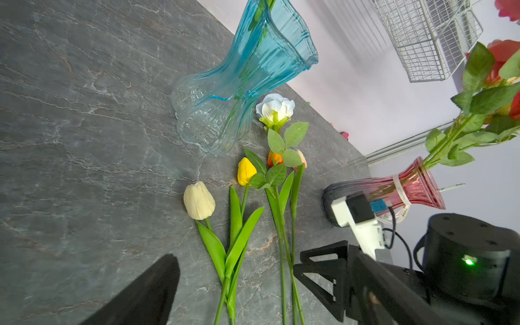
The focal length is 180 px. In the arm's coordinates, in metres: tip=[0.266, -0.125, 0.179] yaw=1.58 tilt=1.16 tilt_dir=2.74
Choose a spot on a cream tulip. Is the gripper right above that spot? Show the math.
Cream tulip: at (199, 204)
Where the gripper would land: (161, 270)
Gap right in the picture ≈ 0.018 m
Gap up in the picture ≈ 0.064 m
Picture right, in the arm's axes = (cos(yaw), sin(yaw)) = (cos(1.58), sin(1.58)) = (-0.009, 1.000)
Picture up, in the arm's axes = (-sin(yaw), cos(yaw)) = (-1.000, -0.009)
Move = gap right × picture right + gap up × picture up = 0.018 × (-0.009, 1.000) + 0.064 × (-1.000, -0.009) = (-0.064, 0.017) m
Target = tip + move = (0.266, -0.125) + (-0.064, 0.017) = (0.202, -0.108) m
Length of the move = √((-0.064)² + 0.017²) = 0.066 m
Lined up (within 0.02 m)? 0.066 ≥ 0.02, so no
